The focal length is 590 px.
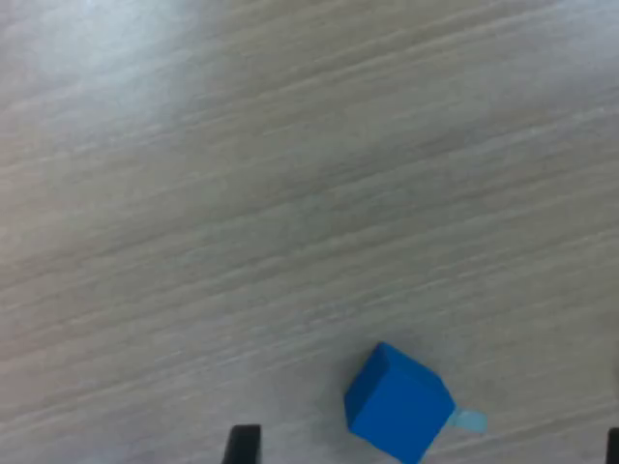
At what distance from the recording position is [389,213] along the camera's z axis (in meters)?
0.203

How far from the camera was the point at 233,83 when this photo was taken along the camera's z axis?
0.641ft

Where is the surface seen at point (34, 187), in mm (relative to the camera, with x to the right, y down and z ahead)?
(-92, -16, 201)

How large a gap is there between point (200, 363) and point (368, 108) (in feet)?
0.350

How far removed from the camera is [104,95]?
0.196m

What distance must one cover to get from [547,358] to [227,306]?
11.5cm

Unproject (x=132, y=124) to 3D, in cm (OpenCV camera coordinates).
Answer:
(-5.9, -3.7, 19.8)

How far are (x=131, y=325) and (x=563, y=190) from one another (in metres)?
0.156

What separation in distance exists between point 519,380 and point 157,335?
130mm

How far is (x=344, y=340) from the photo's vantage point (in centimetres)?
21.1

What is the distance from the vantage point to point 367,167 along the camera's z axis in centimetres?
20.0

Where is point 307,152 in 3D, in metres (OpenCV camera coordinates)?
(0.000, -0.028, 0.199)

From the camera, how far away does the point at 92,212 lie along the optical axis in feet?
0.664

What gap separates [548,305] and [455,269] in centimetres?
3.6

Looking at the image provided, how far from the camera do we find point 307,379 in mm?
213

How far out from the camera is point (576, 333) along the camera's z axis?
0.691 feet

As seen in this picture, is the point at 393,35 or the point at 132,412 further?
the point at 132,412

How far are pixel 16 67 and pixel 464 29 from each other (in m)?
0.146

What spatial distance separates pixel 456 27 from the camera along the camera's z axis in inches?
7.60

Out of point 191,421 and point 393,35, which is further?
point 191,421
